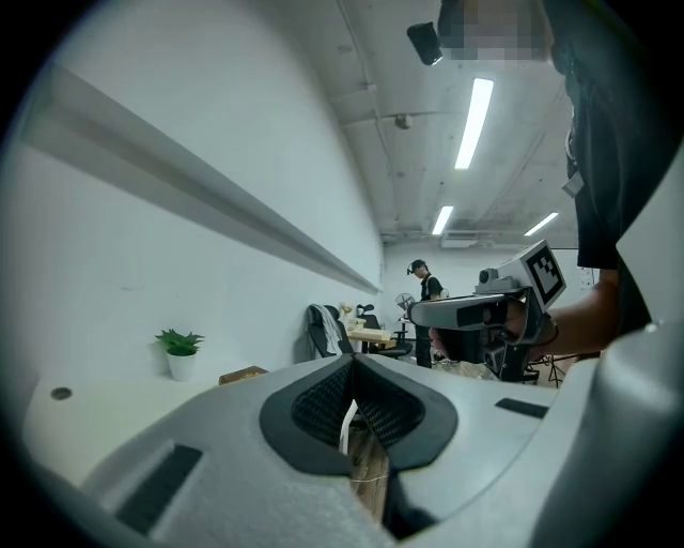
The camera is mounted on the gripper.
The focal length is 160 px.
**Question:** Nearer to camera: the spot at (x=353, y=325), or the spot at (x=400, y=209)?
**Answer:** spot at (x=353, y=325)

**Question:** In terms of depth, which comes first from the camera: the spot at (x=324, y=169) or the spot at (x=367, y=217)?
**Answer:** spot at (x=324, y=169)

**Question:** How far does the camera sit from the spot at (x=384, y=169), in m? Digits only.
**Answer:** 2.35

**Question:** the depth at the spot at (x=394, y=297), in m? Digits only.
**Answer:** 4.70

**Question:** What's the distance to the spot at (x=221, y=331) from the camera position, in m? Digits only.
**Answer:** 0.60

